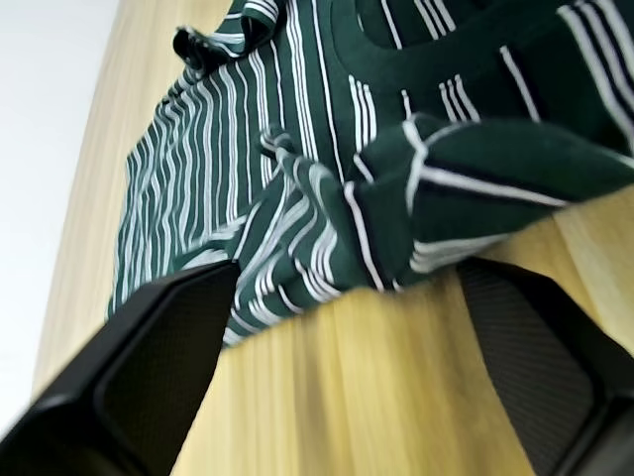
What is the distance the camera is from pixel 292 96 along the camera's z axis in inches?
6.88

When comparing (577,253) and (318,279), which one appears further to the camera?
(318,279)

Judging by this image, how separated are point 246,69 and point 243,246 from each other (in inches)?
5.35

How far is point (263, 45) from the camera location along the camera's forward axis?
0.208m

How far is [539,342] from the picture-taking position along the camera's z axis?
6.0cm

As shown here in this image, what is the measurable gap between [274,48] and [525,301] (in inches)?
8.39

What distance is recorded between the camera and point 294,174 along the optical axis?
0.501 feet

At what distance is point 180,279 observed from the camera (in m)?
0.070

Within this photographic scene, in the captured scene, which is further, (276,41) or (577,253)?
(276,41)

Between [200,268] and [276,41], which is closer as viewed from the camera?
[200,268]

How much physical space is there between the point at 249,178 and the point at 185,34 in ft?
0.485

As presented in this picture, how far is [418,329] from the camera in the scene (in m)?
0.103

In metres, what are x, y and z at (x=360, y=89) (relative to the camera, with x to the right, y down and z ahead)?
(0.016, -0.076, 0.138)

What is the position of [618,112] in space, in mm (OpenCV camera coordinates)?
(81, -39, 81)

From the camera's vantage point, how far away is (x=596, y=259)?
0.260 ft

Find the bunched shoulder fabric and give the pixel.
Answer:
(396, 217)

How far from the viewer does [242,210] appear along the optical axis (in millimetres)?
181

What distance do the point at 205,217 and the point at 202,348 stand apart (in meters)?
0.151
